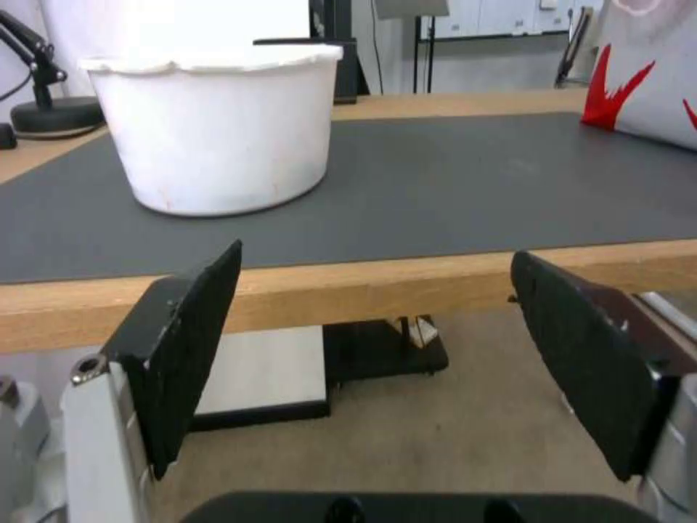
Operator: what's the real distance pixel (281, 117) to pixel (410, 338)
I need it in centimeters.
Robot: Roughly 118.2 centimeters.
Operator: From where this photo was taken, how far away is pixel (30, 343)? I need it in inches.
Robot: Roughly 8.9 inches.
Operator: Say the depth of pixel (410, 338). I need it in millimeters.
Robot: Roughly 1385 millimeters.
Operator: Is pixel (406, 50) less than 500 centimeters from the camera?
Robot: Yes.
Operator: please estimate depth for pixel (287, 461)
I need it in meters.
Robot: Roughly 1.101 meters.
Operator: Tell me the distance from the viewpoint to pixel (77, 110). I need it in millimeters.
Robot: Roughly 600 millimeters.
